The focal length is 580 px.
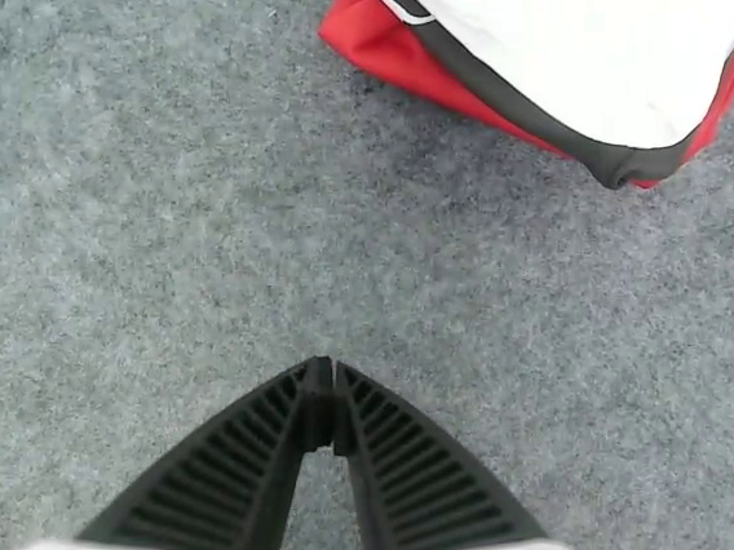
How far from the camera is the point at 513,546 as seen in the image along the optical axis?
7.7 centimetres

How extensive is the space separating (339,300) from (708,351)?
143mm

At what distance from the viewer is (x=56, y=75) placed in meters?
0.237

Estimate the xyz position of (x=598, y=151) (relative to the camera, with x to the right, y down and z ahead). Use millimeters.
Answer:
(73, -39, 183)

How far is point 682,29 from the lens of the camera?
169mm

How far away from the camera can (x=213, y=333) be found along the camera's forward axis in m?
0.233

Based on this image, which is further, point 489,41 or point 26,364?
point 26,364

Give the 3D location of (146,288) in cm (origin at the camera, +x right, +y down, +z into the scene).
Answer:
(-8.9, 0.5, 23.6)

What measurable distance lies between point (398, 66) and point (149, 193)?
0.360 feet

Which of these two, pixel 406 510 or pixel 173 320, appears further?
pixel 173 320

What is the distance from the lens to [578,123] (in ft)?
0.593

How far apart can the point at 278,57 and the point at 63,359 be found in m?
0.150

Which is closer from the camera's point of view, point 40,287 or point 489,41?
point 489,41

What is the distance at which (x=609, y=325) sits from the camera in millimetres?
224

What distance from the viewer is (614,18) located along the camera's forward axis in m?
0.173

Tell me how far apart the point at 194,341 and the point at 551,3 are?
0.175 meters

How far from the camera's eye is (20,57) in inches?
9.38

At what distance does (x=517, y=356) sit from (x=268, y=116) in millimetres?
136

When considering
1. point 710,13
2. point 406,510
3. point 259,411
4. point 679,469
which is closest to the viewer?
point 406,510

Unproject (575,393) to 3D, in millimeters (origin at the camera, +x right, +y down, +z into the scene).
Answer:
(80, 45, 223)

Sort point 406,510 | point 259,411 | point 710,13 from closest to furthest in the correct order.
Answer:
point 406,510 → point 259,411 → point 710,13

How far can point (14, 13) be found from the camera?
240 millimetres
